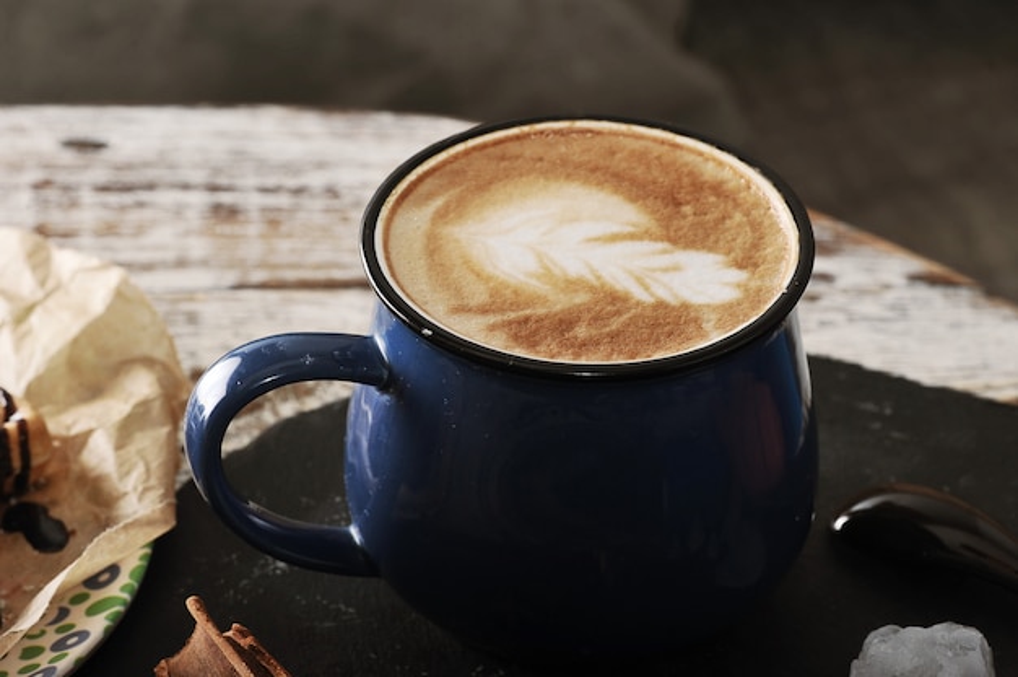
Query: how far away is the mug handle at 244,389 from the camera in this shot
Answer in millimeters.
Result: about 397 mm
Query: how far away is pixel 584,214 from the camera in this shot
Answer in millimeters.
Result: about 430 mm
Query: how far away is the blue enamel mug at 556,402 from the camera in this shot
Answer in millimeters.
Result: about 384 mm
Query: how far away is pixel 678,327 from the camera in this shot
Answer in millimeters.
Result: about 395 mm
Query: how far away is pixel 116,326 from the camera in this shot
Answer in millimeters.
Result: about 516 mm
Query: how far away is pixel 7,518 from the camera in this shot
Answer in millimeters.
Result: about 479 mm
